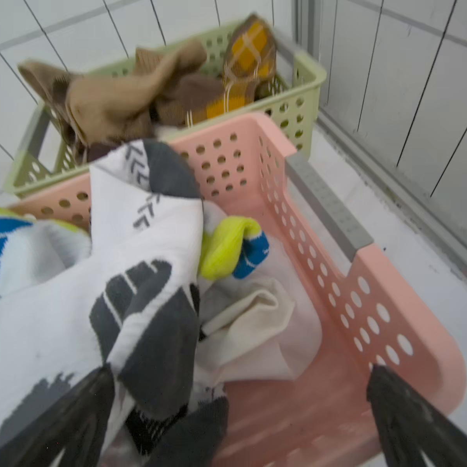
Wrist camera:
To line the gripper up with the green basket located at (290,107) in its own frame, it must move 7.7 centimeters up.
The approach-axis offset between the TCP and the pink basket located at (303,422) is 3.2 centimeters.
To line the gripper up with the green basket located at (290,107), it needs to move 4.3 centimeters right.
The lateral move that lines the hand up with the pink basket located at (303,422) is 3.8 centimeters right.
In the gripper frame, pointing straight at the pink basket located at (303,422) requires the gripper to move down.
